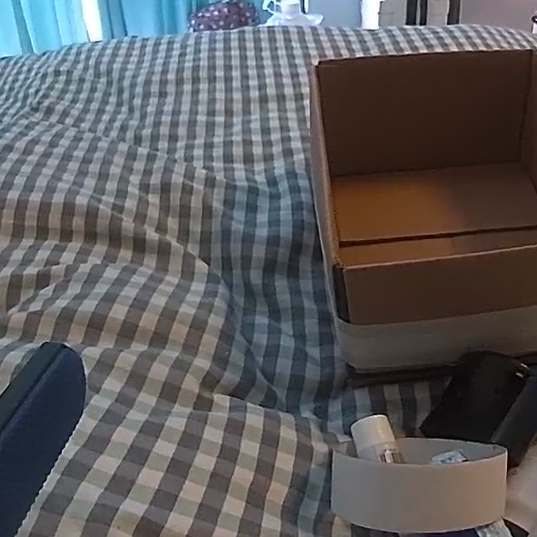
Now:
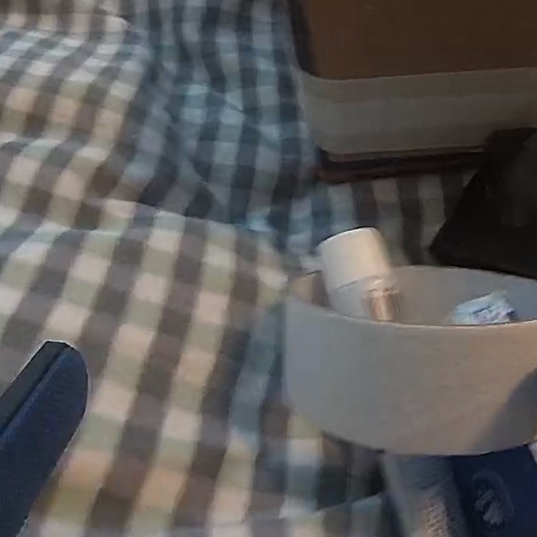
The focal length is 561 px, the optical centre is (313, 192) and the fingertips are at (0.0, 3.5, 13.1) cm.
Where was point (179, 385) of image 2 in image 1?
[268, 502]
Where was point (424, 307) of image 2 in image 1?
[414, 458]
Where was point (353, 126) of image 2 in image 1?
[371, 352]
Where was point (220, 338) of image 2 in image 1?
[290, 478]
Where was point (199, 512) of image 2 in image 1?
out of view
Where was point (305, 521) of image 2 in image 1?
out of view
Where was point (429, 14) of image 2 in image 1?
[417, 290]
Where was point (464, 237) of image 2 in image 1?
[443, 420]
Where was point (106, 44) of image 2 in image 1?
[196, 283]
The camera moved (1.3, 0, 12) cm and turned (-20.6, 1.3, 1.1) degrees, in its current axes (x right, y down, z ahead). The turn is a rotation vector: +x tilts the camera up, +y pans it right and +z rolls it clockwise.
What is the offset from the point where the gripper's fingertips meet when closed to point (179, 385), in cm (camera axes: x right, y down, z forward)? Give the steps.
Match in image 1: (268, 502)
Lens distortion: too large to triangulate
Depth by eye ≈ 14.3 cm
Right of the camera ≈ -3.6 cm
Down from the camera ≈ 5.2 cm
From the fingertips = (right, down, depth) - fingertips = (-3.6, 5.2, 14.3) - (0.0, 3.5, 13.1) = (-3.6, 1.7, 1.2) cm
If I closed now, would that point be between the fingertips? no
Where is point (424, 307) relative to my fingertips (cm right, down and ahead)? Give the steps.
Match in image 1: (414, 458)
Lens distortion: too large to triangulate
Depth by eye ≈ 16.5 cm
Right of the camera = (x - centre x) * depth / focal length = (424 - 313) * 16.5 / 561 = 3.3 cm
Down from the camera = (y - centre y) * depth / focal length = (307 - 192) * 16.5 / 561 = 3.4 cm
From the fingertips = (right, down, depth) - fingertips = (3.3, 3.4, 16.5) - (0.0, 3.5, 13.1) = (3.3, -0.1, 3.4) cm
If I closed now, would that point be between the fingertips? no
